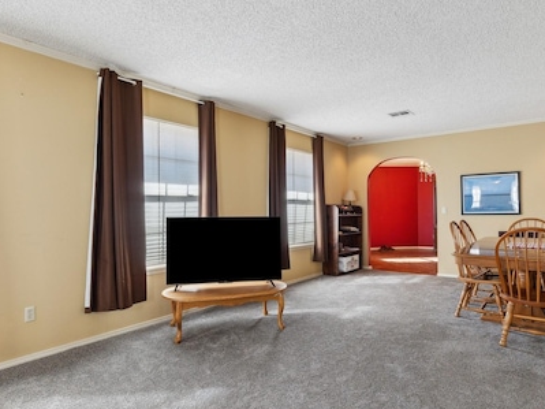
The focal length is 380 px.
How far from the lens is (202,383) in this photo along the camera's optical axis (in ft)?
8.32

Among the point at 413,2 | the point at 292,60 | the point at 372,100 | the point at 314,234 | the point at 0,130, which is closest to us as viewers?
the point at 413,2

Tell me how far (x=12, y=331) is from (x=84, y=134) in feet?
5.63

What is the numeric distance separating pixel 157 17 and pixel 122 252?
2021 mm

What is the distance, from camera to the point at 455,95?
4.48 meters

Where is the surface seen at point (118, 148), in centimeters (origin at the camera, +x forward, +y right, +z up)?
(354, -142, 51)

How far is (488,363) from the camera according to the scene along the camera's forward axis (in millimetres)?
2745

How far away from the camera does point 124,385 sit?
101 inches

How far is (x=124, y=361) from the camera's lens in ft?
9.72

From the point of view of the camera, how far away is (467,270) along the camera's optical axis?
12.8 ft

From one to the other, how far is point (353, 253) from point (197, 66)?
15.3 ft

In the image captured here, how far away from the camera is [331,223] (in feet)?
21.7

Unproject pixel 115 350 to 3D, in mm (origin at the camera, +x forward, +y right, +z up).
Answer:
(3208, -1330, -1246)

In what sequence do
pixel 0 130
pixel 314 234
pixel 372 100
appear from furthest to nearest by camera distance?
pixel 314 234
pixel 372 100
pixel 0 130

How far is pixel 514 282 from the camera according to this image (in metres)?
3.20

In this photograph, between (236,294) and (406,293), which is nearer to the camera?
(236,294)

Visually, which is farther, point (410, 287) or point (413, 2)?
point (410, 287)

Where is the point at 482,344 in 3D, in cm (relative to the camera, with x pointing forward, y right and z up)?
(313, 176, -117)

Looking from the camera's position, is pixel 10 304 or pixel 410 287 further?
pixel 410 287

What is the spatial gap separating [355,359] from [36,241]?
108 inches

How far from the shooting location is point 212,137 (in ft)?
14.9

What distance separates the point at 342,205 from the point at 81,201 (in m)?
4.67

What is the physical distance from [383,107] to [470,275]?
2.37 m
